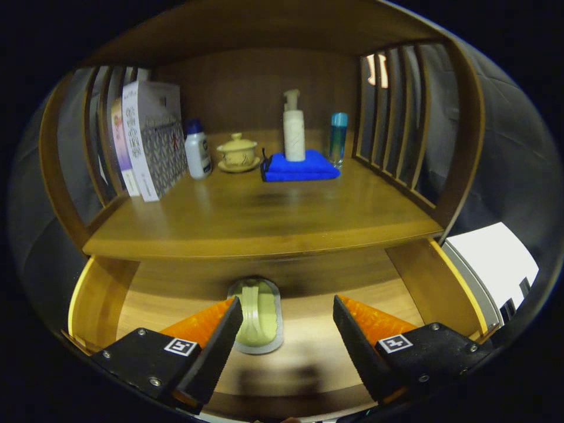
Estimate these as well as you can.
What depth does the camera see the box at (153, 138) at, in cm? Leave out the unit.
24.6
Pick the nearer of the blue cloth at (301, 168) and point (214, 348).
point (214, 348)
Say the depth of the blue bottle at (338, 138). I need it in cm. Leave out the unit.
36.0
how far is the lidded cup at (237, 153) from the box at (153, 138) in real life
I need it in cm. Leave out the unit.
16.1
